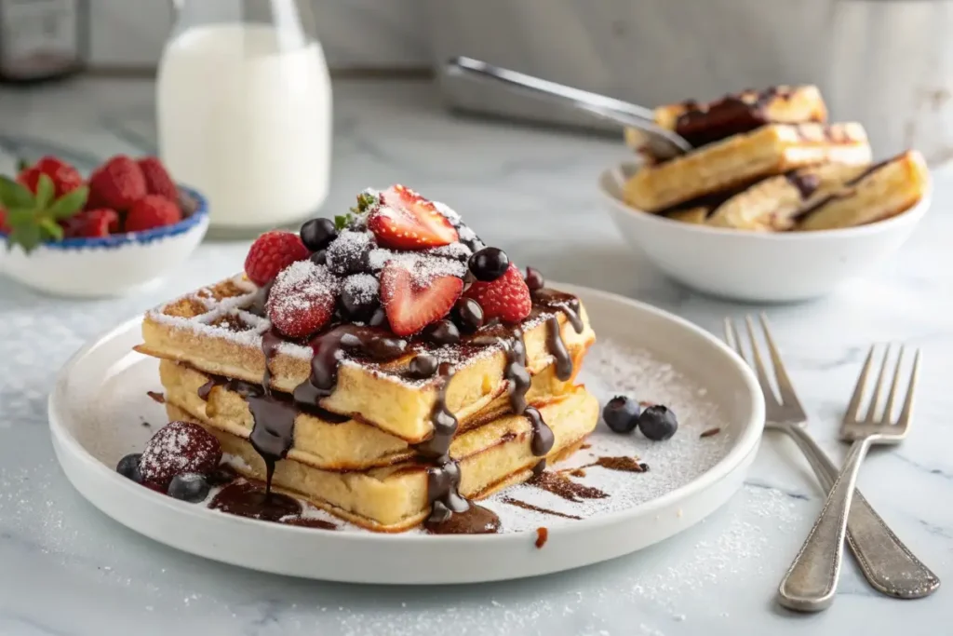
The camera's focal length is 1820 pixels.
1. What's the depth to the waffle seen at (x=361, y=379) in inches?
25.7 inches.
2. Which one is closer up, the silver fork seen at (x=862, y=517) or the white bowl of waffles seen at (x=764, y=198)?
That would be the silver fork.
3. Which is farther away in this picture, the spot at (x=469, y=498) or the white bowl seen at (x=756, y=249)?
The farther one is the white bowl seen at (x=756, y=249).
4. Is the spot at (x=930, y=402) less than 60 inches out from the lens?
yes
